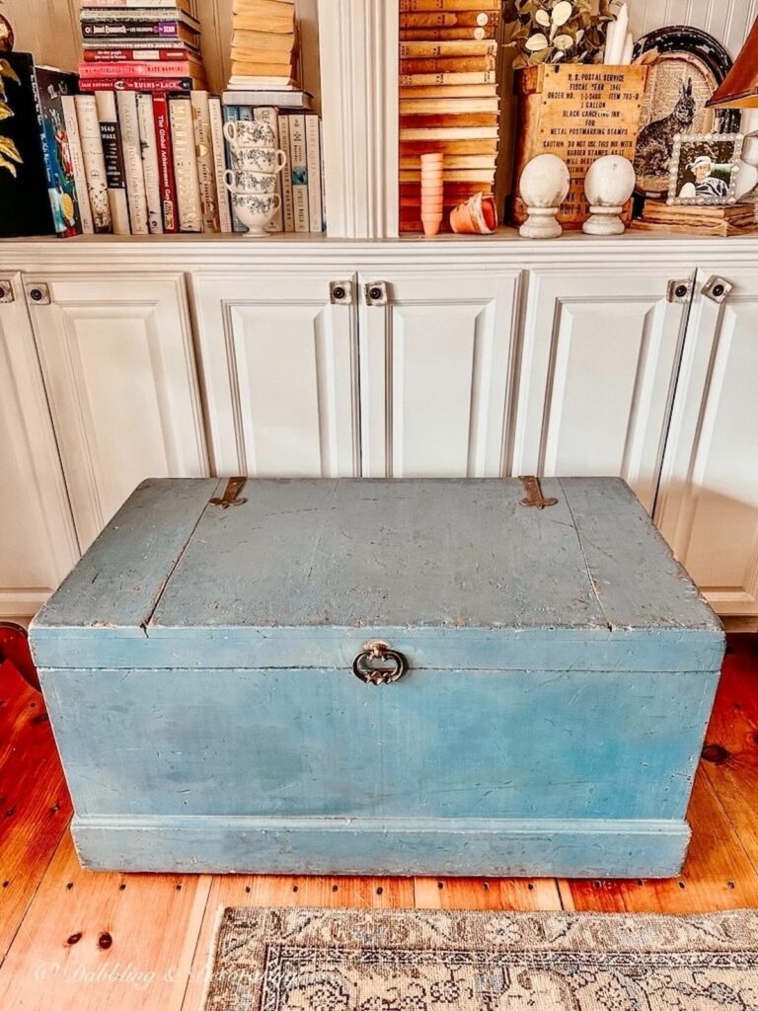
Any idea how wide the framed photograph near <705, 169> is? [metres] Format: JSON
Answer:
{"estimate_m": 0.12}
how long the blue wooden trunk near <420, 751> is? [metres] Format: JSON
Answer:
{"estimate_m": 0.96}
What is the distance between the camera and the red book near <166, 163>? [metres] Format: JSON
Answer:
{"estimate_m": 1.72}
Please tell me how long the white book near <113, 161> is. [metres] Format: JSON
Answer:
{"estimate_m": 0.24}
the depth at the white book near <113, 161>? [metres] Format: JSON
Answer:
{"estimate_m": 1.72}
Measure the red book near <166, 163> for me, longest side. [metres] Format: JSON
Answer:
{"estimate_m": 0.23}
